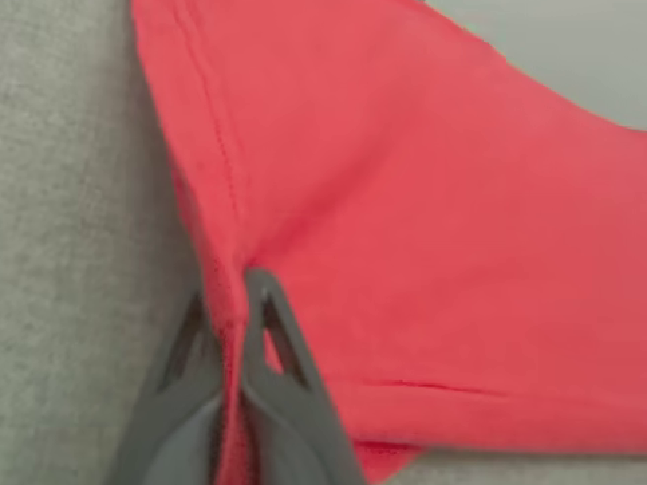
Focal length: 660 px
**Identify whichever of pixel [83, 331] and pixel [486, 386] lies farther from the camera.**
pixel [486, 386]

**What is the depth value of pixel [294, 350]?**
about 0.089 metres

**I'd like the distance from the camera to pixel [399, 349].**
about 0.156 metres

**depth from camera for pixel [391, 405]**
about 0.142 metres

**For this image, determine the depth of pixel [359, 346].**
about 0.149 metres

